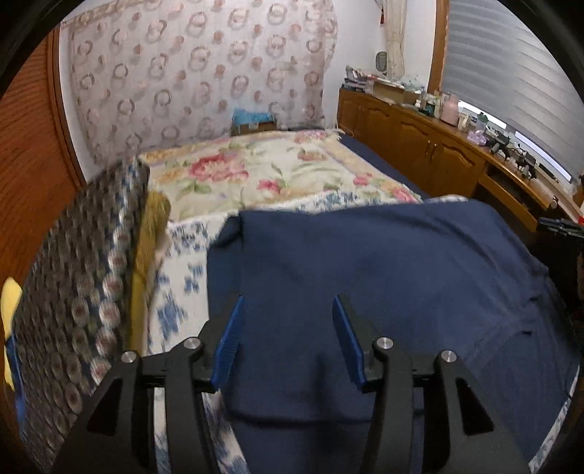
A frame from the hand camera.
> Check which of the floral bedspread at (263, 171) and the navy blue garment at (383, 277) is farther from the camera.
Options: the navy blue garment | the floral bedspread
the floral bedspread
> the camera and the blue-and-white floral cloth at (183, 284) more than 88 mm apart?
Options: No | Yes
Yes
> how much farther is the spot at pixel (302, 81) compared to the spot at pixel (446, 177)
Options: 970 mm | 2058 mm | 458 mm | 4364 mm
458 mm
> Which is further off, the spot at pixel (463, 232) or the spot at pixel (282, 348)?
Options: the spot at pixel (282, 348) | the spot at pixel (463, 232)
the spot at pixel (463, 232)
> What depth would a depth sensor at the camera report for the spot at pixel (262, 202)?
Options: 1489 mm | 726 mm
726 mm
> Estimate the camera's range to the spot at pixel (308, 109).
Options: 1777 mm | 3304 mm
1777 mm
